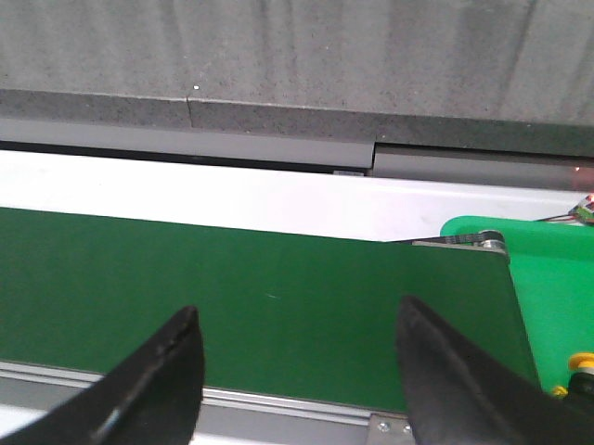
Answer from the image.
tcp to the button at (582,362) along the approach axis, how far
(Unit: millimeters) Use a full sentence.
The forward offset of the button at (582,362) from the gripper's fingertips along the tool axis is 196 millimeters.
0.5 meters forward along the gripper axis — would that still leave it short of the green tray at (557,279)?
no
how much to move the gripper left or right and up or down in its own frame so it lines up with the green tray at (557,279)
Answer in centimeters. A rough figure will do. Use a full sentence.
The in-plane displacement from the gripper axis to the green tray at (557,279) amounts to 25 centimeters to the right and 15 centimeters down.
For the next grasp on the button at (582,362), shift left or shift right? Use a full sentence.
For alignment with the button at (582,362), the direction of travel is right.
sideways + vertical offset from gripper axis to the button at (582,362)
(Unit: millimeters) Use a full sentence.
The sideways and vertical offset from the gripper's axis to the button at (582,362) is 218 millimeters to the right and 163 millimeters down.
